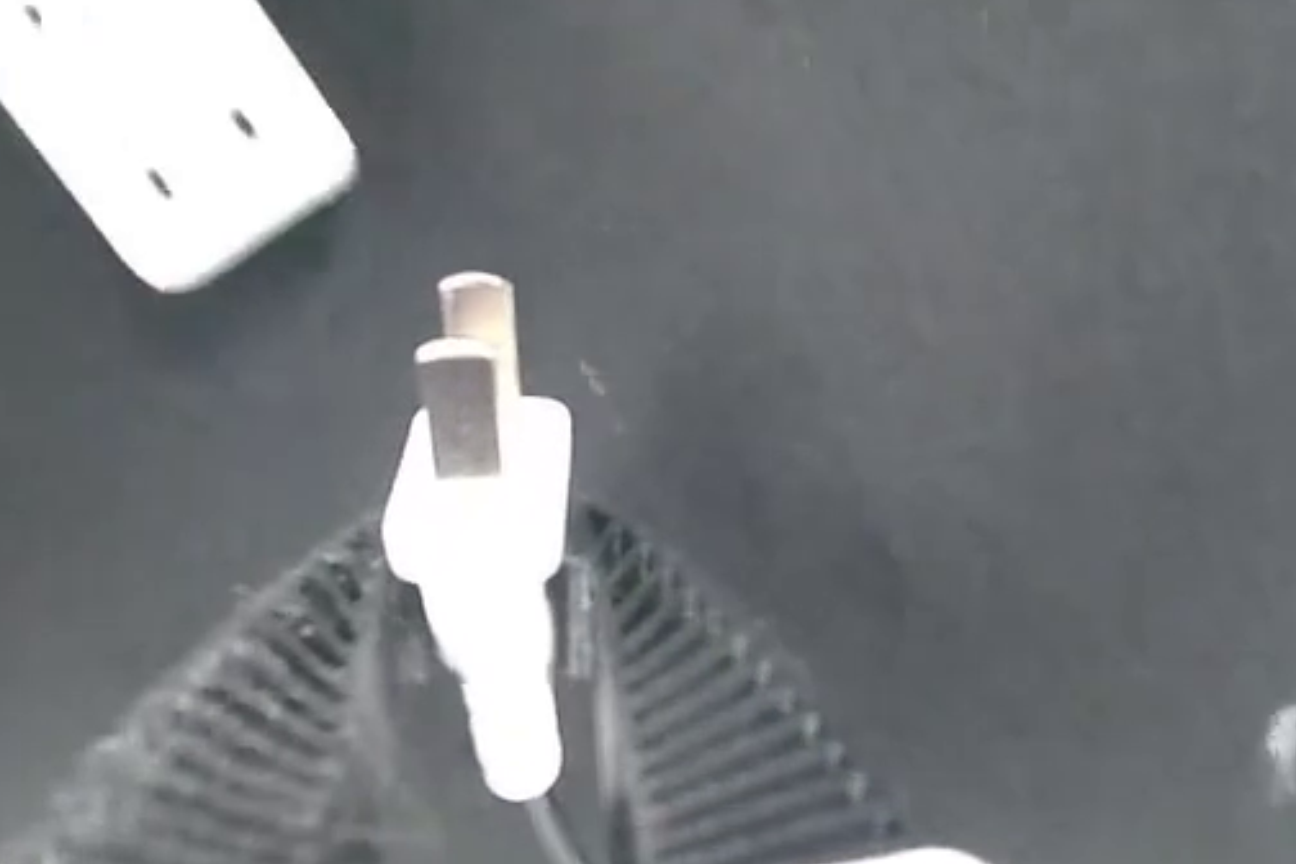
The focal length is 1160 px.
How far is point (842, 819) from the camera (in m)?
0.085
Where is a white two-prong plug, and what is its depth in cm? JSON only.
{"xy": [482, 487], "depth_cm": 11.0}
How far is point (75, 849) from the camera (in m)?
0.080
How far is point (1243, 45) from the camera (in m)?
0.168
